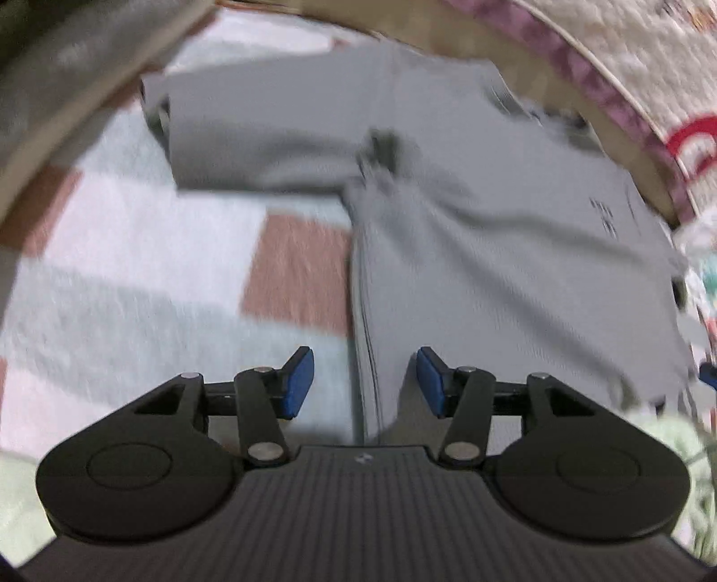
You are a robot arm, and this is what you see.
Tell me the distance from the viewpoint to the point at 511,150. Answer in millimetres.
Around 299 mm.
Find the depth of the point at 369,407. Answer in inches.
It's about 5.6 in away.
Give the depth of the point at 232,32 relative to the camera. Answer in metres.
I'd estimate 0.253 m.
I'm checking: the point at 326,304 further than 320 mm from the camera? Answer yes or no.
No
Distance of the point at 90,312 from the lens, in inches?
4.9 in or so.
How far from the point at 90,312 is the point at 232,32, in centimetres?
Just about 29.7 cm.
